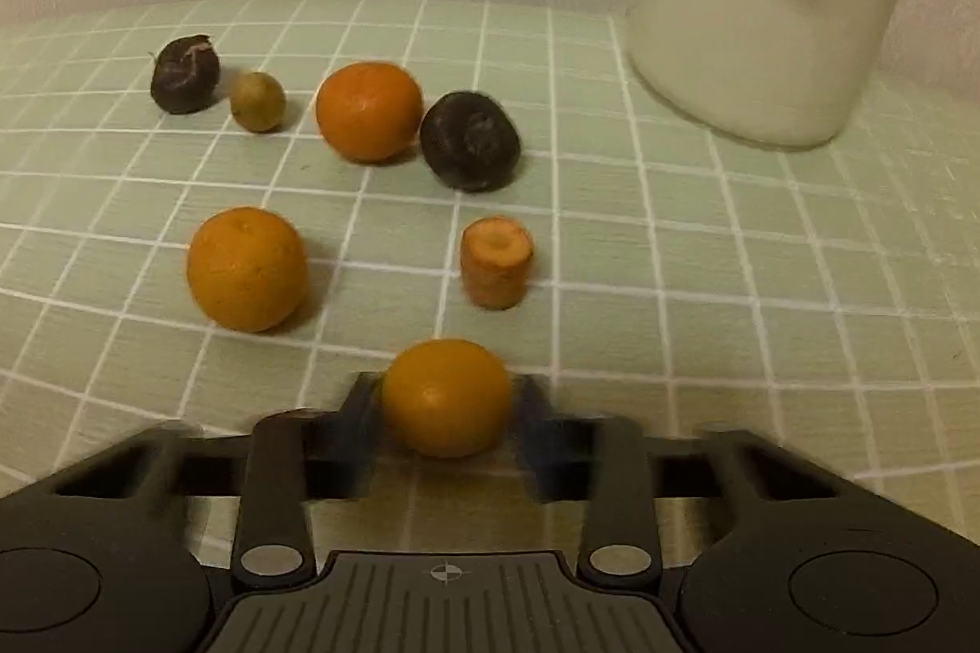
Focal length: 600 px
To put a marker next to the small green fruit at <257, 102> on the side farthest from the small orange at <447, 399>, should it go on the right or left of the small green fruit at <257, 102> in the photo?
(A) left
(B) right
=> (A) left
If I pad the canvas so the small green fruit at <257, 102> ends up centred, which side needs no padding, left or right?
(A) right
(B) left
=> (A) right
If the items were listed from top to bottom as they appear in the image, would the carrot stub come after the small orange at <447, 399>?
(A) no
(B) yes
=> (A) no
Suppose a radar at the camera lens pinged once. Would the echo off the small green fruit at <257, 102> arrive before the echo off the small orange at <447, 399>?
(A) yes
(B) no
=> (B) no
